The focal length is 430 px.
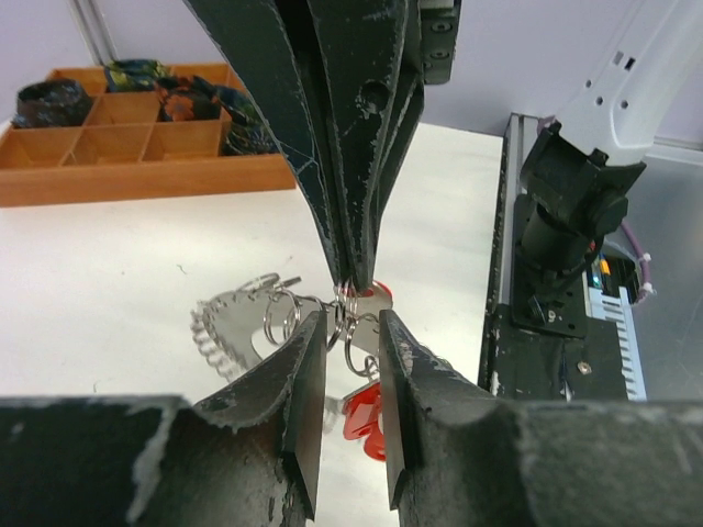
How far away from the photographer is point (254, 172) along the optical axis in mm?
506

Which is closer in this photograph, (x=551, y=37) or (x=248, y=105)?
(x=248, y=105)

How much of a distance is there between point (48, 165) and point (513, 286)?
1.878 feet

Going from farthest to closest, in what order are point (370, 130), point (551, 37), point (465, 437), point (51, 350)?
point (551, 37), point (51, 350), point (370, 130), point (465, 437)

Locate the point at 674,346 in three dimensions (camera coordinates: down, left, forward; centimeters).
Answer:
(7.8, -29.4, 39.3)

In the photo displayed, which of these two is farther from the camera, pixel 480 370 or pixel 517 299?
pixel 517 299

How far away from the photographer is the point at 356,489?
0.31 metres

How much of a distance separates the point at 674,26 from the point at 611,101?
54 mm

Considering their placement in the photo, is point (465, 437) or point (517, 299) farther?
point (517, 299)

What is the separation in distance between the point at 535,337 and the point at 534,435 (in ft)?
1.30

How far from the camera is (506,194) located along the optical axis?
53.4cm

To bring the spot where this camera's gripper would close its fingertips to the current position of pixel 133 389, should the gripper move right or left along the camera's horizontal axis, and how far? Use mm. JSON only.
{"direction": "left", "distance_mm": 184}

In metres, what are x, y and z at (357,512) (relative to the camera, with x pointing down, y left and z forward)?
(0.175, 0.000, 0.298)

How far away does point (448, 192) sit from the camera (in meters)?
0.54

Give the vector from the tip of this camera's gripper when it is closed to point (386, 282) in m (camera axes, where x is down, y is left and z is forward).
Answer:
(0.001, -0.031, 0.289)

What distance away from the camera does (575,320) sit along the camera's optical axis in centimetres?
40.2

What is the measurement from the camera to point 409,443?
0.224 feet

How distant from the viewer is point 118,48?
770 millimetres

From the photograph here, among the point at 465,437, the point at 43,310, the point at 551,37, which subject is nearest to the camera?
the point at 465,437

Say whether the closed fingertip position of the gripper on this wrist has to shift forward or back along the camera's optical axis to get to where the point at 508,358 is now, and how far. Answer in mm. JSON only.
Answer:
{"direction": "forward", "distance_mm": 232}

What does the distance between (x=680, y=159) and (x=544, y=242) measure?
35.9 centimetres

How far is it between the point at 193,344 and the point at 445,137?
446 millimetres

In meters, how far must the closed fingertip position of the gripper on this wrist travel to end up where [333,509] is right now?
0.22

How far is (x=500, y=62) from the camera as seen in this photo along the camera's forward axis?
24.64 inches

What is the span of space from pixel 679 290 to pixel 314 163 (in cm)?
47.0

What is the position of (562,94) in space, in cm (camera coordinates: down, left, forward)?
(-25.2, -30.7, 63.8)

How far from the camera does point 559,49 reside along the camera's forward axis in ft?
1.96
